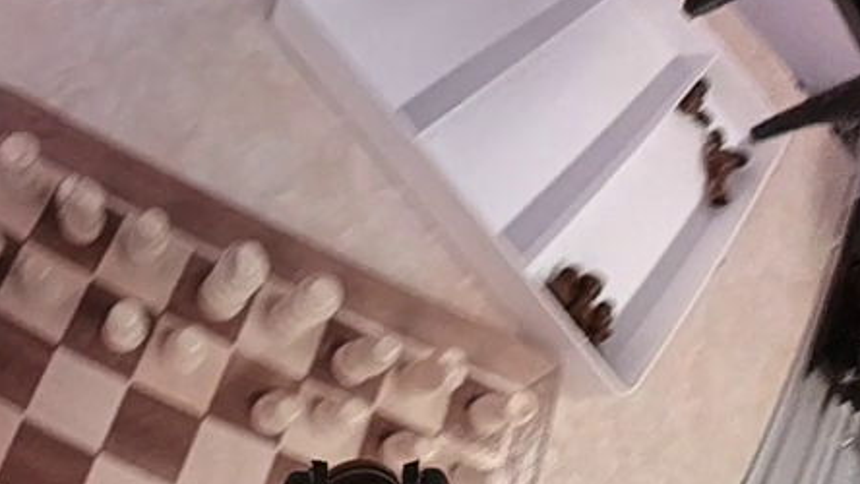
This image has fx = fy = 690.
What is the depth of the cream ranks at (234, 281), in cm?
24.0
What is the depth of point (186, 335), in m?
0.23
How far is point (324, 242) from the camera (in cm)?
31.5
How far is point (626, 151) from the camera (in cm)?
40.0
